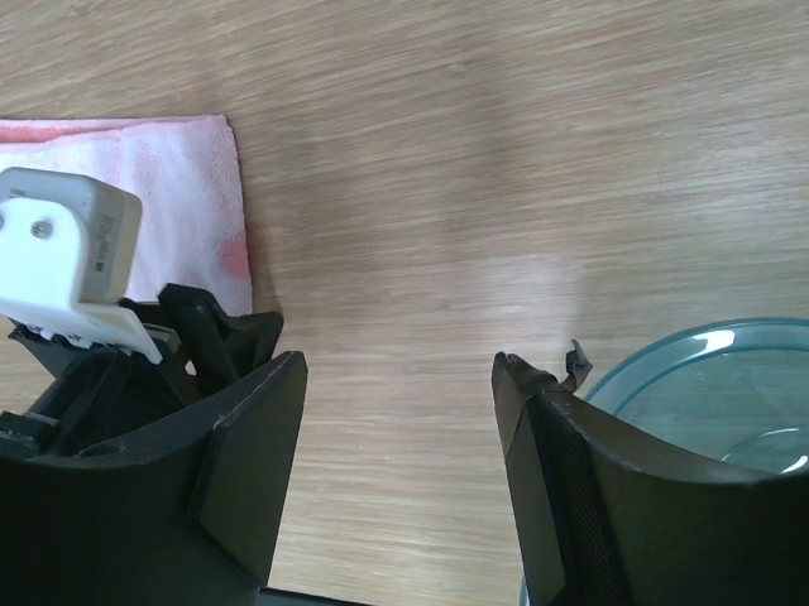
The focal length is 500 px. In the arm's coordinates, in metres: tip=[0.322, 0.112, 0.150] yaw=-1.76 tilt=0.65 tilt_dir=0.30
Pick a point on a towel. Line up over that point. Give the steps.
Towel: pixel (178, 163)
Spot straight below the gripper: (485, 265)
Offset right in the image: about -0.190 m
Offset up in the image: about 0.051 m
Image right, in the arm's axes = (cos(yaw), sin(yaw)) = (cos(-1.76), sin(-1.76)) = (-0.188, -0.982)
Image up, in the arm's axes = (-sin(yaw), cos(yaw)) = (0.982, -0.188)
Move = offset right * image right + offset up * image up = -0.190 * (-0.188, -0.982) + 0.051 * (0.982, -0.188) = (0.086, 0.177) m
New position = tip + move = (0.322, 0.112) + (0.086, 0.177) = (0.408, 0.289) m
Distance to move = sqrt(0.086^2 + 0.177^2) = 0.197 m
Lined up already (within 0.02 m)? 0.197 >= 0.02, so no
